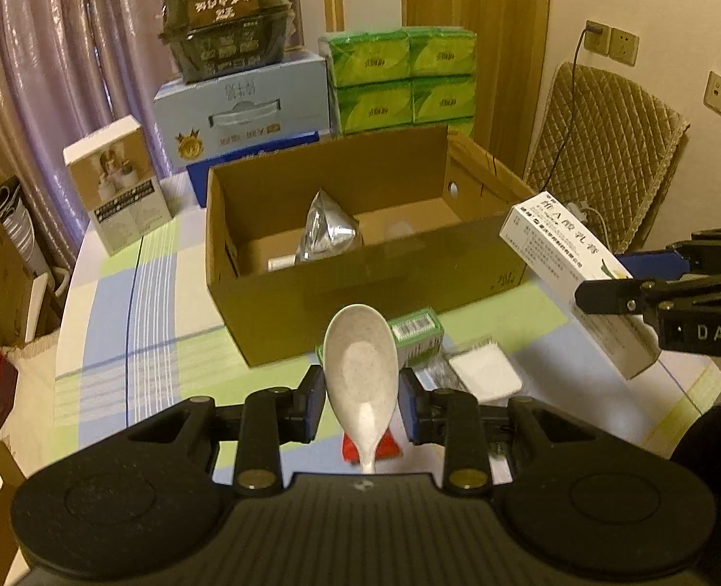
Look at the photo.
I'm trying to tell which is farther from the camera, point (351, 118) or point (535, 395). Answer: point (351, 118)
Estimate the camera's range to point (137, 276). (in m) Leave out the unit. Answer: 0.468
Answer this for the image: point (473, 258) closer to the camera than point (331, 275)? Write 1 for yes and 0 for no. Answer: 0
